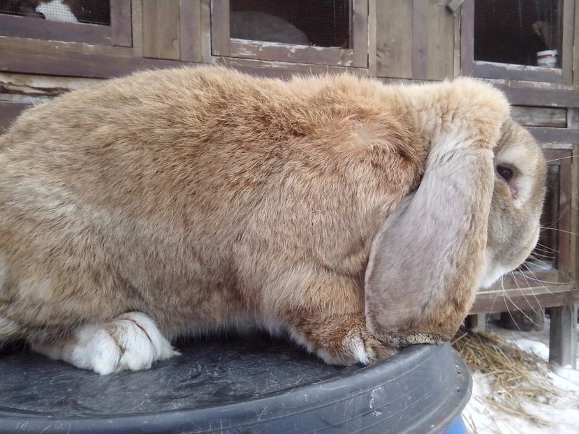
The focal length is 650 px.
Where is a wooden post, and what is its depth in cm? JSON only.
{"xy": [563, 335], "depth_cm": 182.9}
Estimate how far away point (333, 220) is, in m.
0.857
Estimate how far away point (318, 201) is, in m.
0.855
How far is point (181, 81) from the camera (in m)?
0.901
